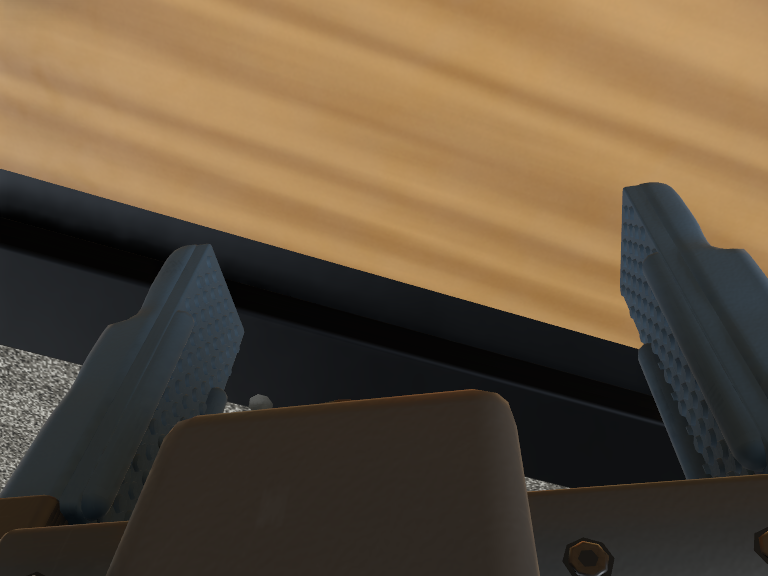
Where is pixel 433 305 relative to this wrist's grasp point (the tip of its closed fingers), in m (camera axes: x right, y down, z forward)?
(0.031, 0.019, 0.350)

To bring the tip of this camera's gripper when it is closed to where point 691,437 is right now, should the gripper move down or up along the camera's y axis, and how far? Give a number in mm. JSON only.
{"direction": "down", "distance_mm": 31}

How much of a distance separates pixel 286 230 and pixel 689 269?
383 mm

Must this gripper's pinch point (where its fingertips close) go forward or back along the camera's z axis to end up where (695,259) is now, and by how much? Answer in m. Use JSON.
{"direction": "back", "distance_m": 0.043}

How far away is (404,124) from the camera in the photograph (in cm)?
42.4

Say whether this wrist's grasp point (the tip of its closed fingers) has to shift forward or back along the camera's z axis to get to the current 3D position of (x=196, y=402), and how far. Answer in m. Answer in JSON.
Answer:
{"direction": "back", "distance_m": 0.019}

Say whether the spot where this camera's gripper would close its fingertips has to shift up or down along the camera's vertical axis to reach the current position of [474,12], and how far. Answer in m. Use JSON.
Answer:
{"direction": "up", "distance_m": 0.155}

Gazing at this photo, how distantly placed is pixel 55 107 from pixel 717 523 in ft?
1.528

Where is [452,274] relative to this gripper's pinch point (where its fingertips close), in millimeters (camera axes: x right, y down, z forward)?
(43, -5, 330)

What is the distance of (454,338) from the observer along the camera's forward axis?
52.6cm

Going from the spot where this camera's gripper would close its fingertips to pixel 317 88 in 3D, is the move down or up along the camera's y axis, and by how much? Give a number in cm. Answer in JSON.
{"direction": "up", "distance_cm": 12.1}

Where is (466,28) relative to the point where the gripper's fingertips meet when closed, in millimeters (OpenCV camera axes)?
(41, -148, 230)

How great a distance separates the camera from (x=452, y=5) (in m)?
0.381

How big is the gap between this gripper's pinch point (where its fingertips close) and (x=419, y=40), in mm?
276

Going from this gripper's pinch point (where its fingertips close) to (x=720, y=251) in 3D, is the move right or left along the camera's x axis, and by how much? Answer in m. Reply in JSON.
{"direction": "right", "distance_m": 0.052}

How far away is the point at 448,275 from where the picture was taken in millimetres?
489

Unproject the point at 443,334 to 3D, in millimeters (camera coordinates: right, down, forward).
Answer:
(48, 37, 524)

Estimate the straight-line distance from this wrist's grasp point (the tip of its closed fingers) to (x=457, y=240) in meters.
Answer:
0.318

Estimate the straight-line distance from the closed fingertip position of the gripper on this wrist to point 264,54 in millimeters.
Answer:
293
